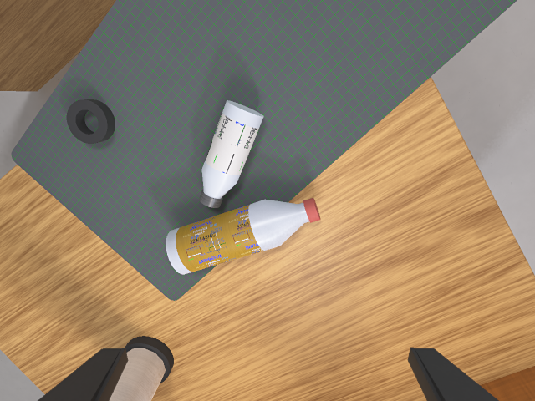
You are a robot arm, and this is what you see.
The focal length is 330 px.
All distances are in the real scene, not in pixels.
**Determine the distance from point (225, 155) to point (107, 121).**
7in

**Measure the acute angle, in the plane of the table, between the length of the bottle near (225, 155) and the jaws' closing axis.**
67°

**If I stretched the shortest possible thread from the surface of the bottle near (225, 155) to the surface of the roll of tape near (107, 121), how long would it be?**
5in

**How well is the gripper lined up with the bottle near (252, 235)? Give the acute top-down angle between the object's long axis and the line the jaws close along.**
21°

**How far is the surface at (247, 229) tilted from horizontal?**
21°

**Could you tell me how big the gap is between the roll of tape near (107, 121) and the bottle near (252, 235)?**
6in

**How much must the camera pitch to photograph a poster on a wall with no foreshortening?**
71°

